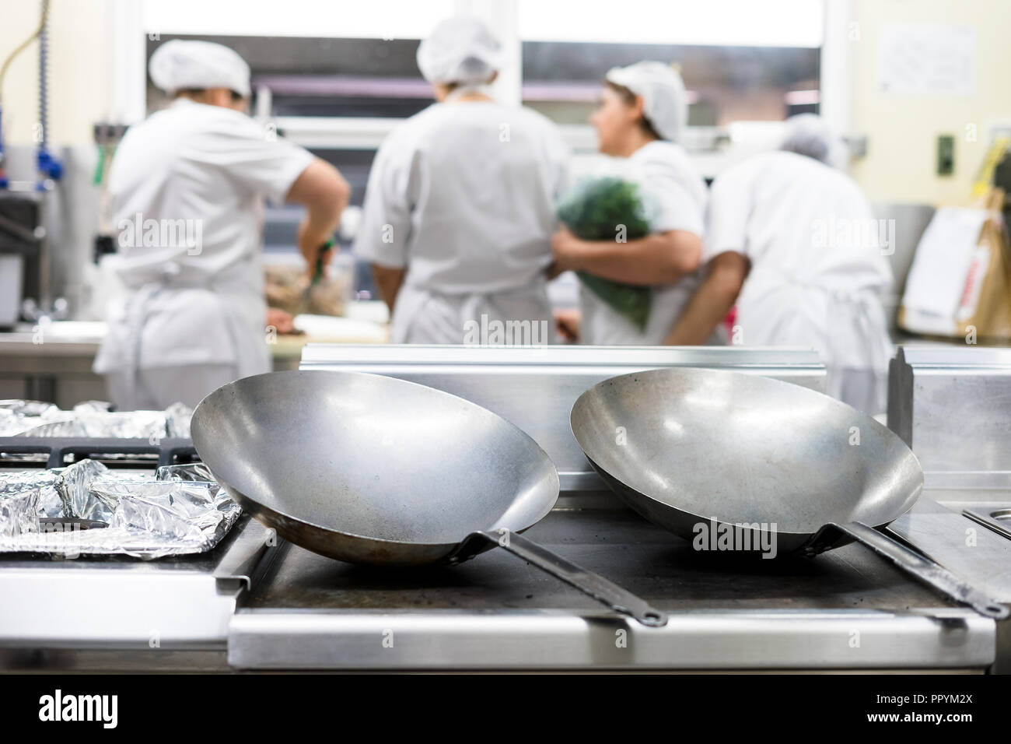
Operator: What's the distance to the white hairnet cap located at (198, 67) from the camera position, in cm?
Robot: About 360.1 centimeters.
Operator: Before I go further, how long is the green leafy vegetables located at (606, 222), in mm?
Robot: close to 357 millimeters
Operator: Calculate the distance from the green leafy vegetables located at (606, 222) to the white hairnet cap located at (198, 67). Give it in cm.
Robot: My estimate is 107.1 centimeters.
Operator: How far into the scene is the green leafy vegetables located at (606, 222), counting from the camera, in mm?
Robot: 3389 millimeters or so.
